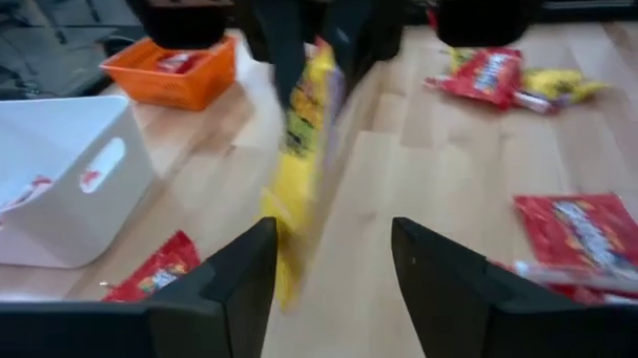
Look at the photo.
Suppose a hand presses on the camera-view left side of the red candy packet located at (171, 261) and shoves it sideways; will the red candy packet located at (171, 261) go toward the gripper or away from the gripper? Toward the gripper.
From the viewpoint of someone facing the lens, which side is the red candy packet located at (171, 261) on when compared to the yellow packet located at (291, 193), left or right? Right.
